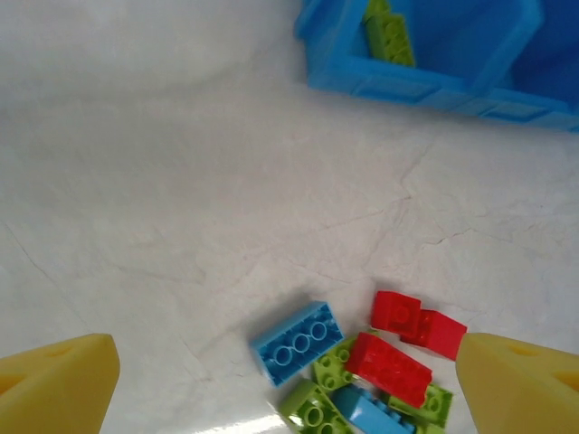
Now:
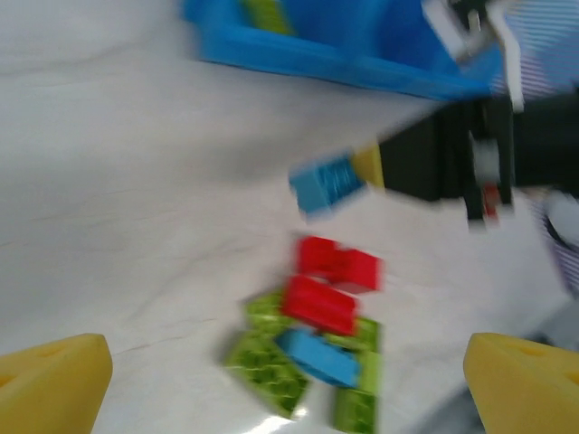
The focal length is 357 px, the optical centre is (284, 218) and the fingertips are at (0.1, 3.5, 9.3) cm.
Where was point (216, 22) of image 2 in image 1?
[332, 54]
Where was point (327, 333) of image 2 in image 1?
[388, 397]
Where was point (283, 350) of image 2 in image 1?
[341, 413]
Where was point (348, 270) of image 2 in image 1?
[425, 334]
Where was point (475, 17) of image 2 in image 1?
out of view
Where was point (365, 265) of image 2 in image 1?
[445, 331]
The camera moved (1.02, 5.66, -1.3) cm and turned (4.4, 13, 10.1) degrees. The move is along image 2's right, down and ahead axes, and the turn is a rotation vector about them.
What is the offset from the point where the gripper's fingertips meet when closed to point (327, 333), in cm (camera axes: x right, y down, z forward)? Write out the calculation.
In image 1: (388, 397)
Lens distortion: small
Without the rotation = (388, 397) rotated by (-4.4, -13, -10.1) degrees = (338, 409)
Disparity in y = 409 − 333 = 76 px
Pixels from centre = 409 − 218 = 191 px
Depth = (focal length × move down − pixels from centre × move ahead) / disparity = (357 × 5.66 − 191 × (-1.3)) / 76 = (2020.62 − (-248.3)) / 76 = 2268.92 / 76 = 29.9 cm
Right of the camera = (x − centre x) × depth / focal length = (327 − 284) × 29.9 / 357 = 3.6 cm
Down from the camera = (y − centre y) × depth / focal length = (333 − 218) × 29.9 / 357 = 9.6 cm
From the fingertips = (right, down, depth) − fingertips = (3.6, 9.6, 29.9) − (0.1, 3.5, 9.3) = (3.5, 6.1, 20.6) cm
Between the fingers? no
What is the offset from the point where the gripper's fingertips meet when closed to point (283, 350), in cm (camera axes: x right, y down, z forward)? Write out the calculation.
In image 1: (341, 413)
Lens distortion: small
Without the rotation = (341, 413) rotated by (-4.4, -13, -10.1) degrees = (297, 439)
Disparity in y = 439 − 350 = 89 px
Pixels from centre = 439 − 218 = 221 px
Depth = (focal length × move down − pixels from centre × move ahead) / disparity = (357 × 5.66 − 221 × (-1.3)) / 89 = (2020.62 − (-287.3)) / 89 = 2307.92 / 89 = 25.9 cm
Right of the camera = (x − centre x) × depth / focal length = (283 − 284) × 25.9 / 357 = -0.1 cm
Down from the camera = (y − centre y) × depth / focal length = (350 − 218) × 25.9 / 357 = 9.6 cm
From the fingertips = (right, down, depth) − fingertips = (-0.1, 9.6, 25.9) − (0.1, 3.5, 9.3) = (-0.2, 6.1, 16.6) cm
Between the fingers? no
